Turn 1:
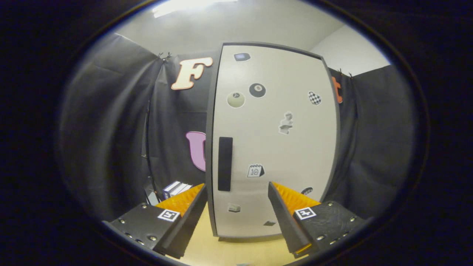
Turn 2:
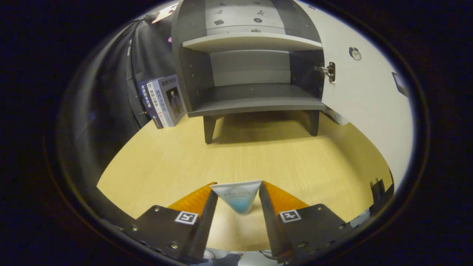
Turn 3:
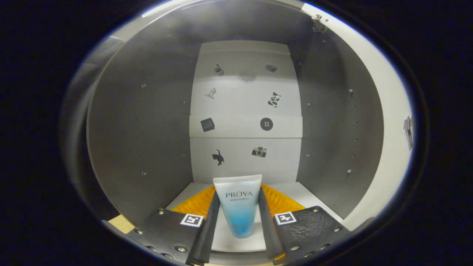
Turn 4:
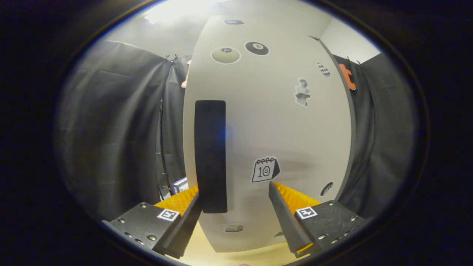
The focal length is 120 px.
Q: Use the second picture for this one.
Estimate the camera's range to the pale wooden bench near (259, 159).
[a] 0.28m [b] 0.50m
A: [a]
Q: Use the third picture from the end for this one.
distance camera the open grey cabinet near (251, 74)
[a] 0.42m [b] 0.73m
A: [a]
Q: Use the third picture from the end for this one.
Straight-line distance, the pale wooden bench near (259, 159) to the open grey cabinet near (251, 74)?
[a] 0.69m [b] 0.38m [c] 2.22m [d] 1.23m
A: [b]
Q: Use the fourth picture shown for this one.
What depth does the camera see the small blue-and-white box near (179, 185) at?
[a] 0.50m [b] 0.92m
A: [a]
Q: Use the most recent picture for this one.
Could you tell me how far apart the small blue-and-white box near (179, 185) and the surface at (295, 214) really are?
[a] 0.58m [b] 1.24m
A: [a]
